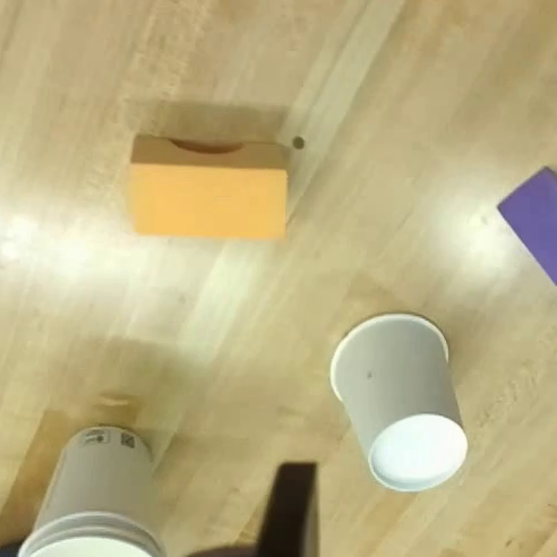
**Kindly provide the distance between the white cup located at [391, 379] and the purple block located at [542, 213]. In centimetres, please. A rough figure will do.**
It's about 13 centimetres.

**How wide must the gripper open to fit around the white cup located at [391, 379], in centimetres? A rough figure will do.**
I'd say 6 centimetres.

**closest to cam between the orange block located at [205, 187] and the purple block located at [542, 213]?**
It looks like the orange block is nearer.

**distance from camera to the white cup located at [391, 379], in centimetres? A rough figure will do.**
48 centimetres.

